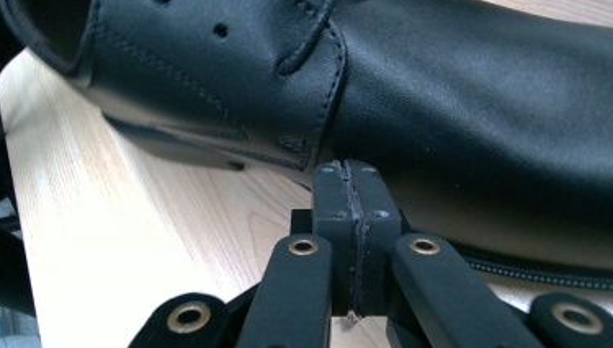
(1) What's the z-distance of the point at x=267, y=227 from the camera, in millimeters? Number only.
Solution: 166
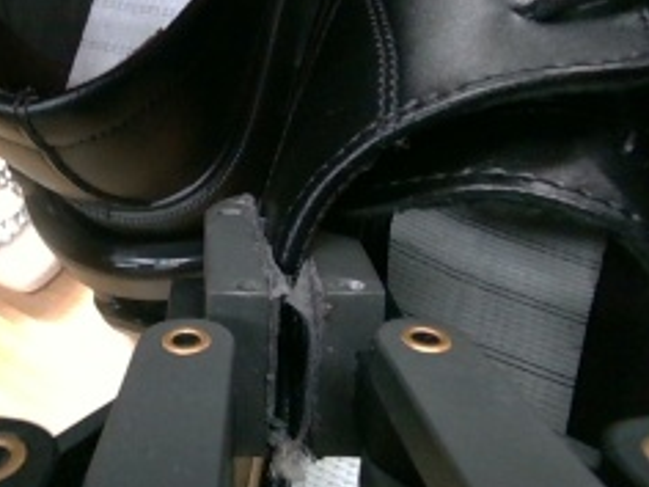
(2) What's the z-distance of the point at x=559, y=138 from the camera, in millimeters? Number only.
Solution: 87
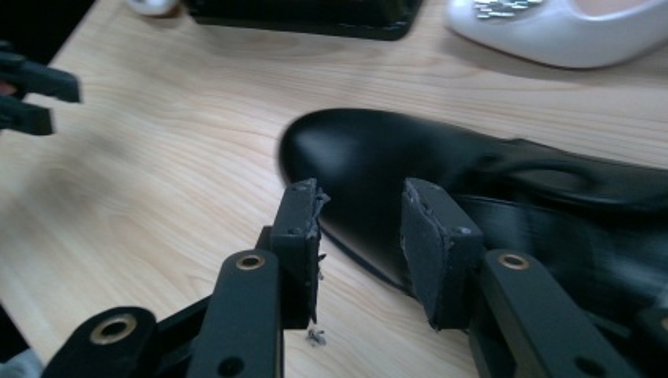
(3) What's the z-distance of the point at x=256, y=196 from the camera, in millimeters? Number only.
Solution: 267
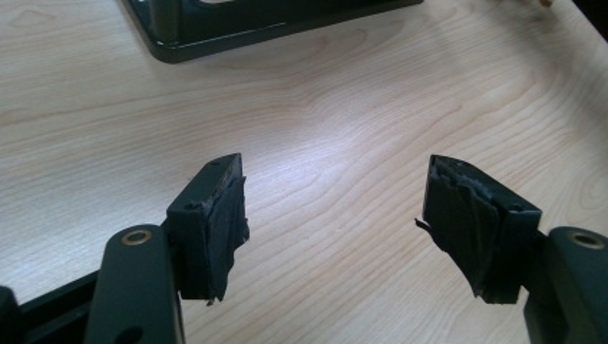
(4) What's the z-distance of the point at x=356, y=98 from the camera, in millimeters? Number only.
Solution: 232
